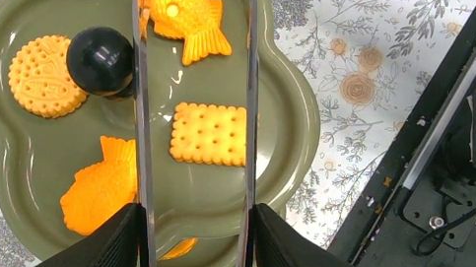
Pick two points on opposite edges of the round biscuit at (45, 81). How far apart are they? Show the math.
Real size ≈ 4.8 cm
Edges: (32, 40), (56, 117)
Apparent size = √((56 - 32)² + (117 - 40)²) = 81 px
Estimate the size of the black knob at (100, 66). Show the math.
Real size ≈ 2.8 cm
Edges: (99, 94), (102, 27)
Apparent size = √((102 - 99)² + (94 - 27)²) = 67 px
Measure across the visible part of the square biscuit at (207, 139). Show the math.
Real size ≈ 3.3 cm
Edges: (206, 163), (211, 104)
Apparent size = √((211 - 206)² + (163 - 104)²) = 59 px
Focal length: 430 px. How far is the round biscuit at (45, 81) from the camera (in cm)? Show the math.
Depth = focal length · real size / apparent size = 430 · 4.8 / 81 = 25.5 cm
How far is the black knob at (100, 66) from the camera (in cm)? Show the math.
Depth = focal length · real size / apparent size = 430 · 2.8 / 67 = 18.0 cm
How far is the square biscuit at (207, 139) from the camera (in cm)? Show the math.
Depth = focal length · real size / apparent size = 430 · 3.3 / 59 = 24.1 cm
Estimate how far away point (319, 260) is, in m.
0.091
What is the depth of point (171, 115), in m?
0.240
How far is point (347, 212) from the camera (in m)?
0.463
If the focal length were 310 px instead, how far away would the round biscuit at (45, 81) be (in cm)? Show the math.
Depth = focal length · real size / apparent size = 310 · 4.8 / 81 = 18.4 cm
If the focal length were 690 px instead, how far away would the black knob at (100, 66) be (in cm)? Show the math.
Depth = focal length · real size / apparent size = 690 · 2.8 / 67 = 28.8 cm
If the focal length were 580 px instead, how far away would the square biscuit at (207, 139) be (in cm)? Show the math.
Depth = focal length · real size / apparent size = 580 · 3.3 / 59 = 32.4 cm
